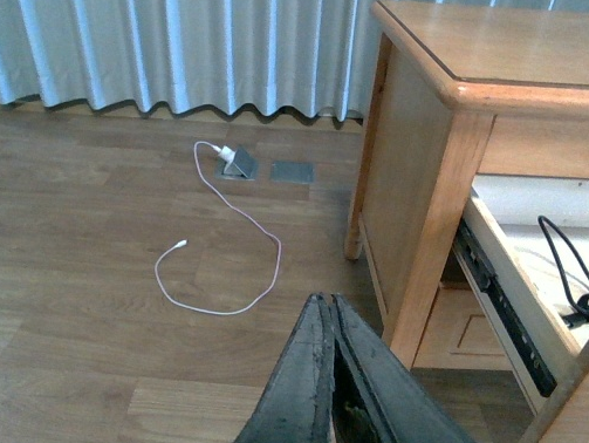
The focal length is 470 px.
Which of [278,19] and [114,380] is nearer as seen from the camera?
[114,380]

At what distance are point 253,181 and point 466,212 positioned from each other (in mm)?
857

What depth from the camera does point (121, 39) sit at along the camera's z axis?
4.880ft

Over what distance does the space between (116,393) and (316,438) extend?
75.8 cm

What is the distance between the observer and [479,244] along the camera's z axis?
48.1 cm

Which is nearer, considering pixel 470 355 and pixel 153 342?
pixel 470 355

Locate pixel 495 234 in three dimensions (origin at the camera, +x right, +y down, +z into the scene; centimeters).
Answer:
(19.1, 1.3, 45.2)

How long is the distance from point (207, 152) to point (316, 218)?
47.3 cm

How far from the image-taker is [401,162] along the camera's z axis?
0.619 m

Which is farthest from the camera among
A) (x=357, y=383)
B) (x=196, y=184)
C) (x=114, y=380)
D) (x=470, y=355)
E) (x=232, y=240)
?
(x=196, y=184)

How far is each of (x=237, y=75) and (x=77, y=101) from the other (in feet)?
1.972

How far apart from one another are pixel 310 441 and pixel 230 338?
795mm

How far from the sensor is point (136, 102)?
1608 millimetres

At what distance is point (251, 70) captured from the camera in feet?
5.172

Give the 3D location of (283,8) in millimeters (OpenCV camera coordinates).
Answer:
(-34, -665, 1457)

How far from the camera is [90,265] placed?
0.972 m

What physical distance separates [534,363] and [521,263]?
0.088 metres

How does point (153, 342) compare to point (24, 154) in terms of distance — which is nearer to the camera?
point (153, 342)

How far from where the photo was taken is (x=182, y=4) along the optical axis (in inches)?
56.65

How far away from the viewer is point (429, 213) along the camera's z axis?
49.8 cm

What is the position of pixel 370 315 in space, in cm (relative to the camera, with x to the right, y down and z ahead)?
(14.3, 17.8, 89.1)

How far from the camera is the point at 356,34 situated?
4.887ft

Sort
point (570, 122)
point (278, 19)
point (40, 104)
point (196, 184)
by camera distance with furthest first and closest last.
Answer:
point (40, 104) > point (278, 19) > point (196, 184) > point (570, 122)
